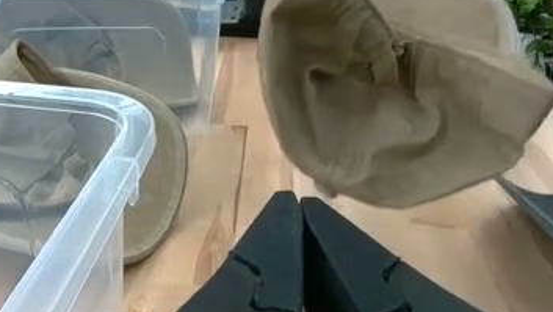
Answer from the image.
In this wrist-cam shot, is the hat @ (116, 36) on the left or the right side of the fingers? Left.
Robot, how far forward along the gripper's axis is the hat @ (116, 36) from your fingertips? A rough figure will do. 34 cm.
